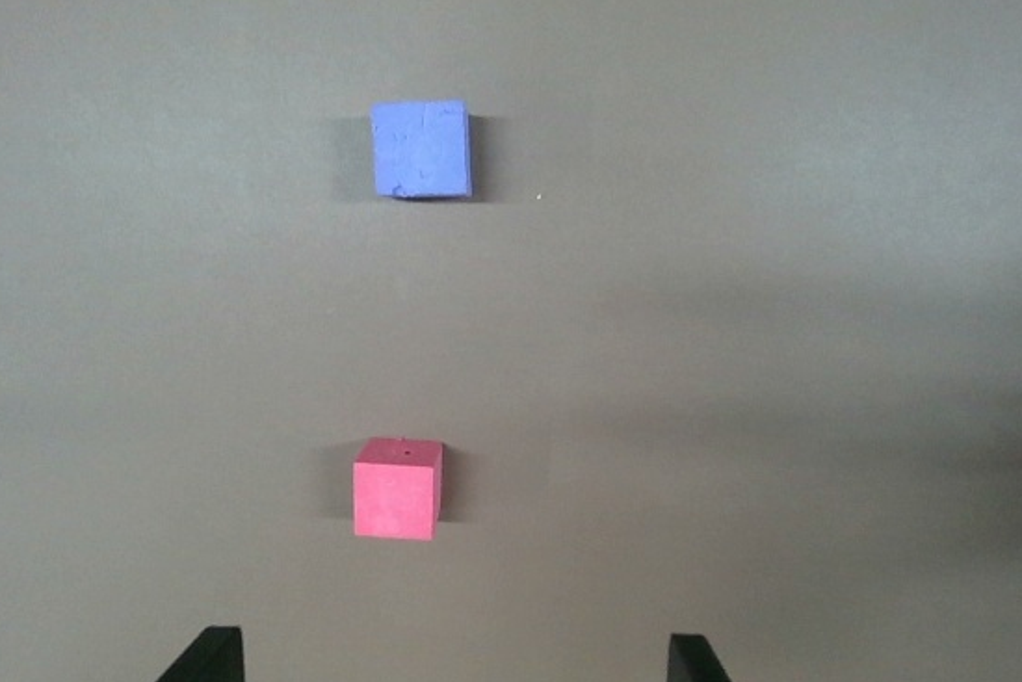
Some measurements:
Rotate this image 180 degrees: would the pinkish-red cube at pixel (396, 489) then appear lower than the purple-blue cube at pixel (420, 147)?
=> No
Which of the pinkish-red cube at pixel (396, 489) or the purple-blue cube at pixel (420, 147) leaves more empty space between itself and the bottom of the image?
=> The purple-blue cube
